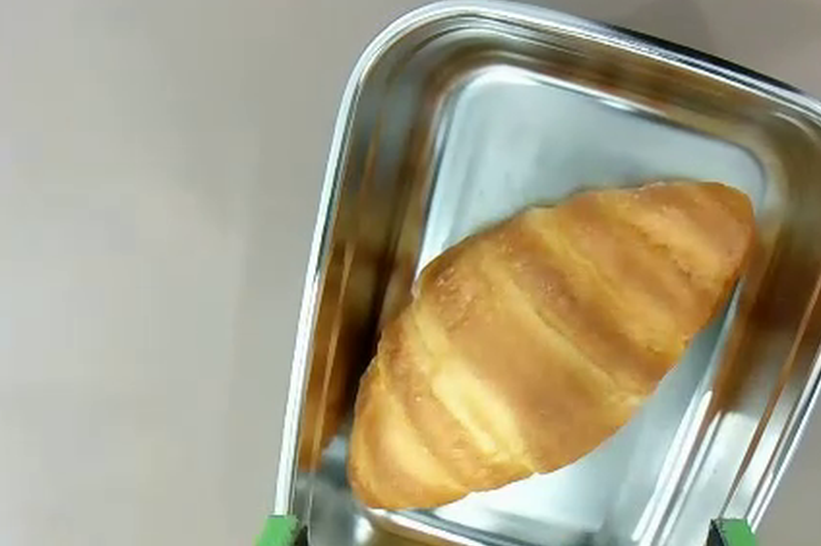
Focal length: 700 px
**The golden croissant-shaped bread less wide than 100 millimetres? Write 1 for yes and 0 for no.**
1

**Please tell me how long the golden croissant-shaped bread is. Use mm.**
I'd say 127 millimetres.

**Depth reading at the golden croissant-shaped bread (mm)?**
About 174 millimetres from the camera.

